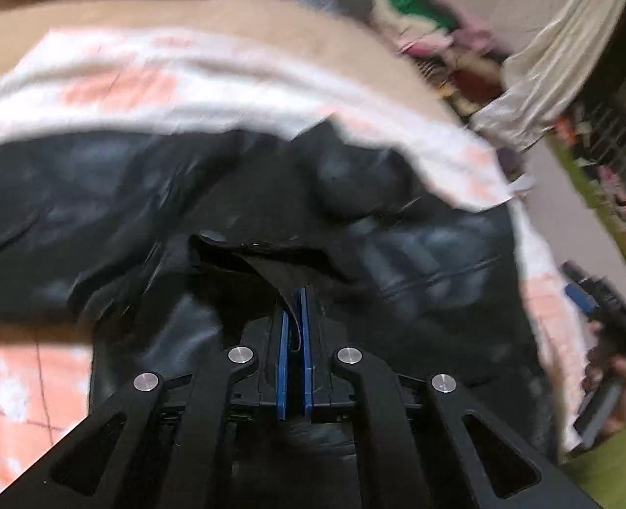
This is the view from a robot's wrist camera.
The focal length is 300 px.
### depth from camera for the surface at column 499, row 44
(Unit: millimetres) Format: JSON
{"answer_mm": 1279}

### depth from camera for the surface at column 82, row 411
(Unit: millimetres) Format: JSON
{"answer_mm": 109}

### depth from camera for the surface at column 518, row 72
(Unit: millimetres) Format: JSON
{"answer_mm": 1365}

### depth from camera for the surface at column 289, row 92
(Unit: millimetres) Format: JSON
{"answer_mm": 393}

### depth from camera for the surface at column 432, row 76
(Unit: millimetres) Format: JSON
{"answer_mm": 1343}

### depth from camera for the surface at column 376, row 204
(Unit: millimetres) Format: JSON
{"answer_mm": 297}

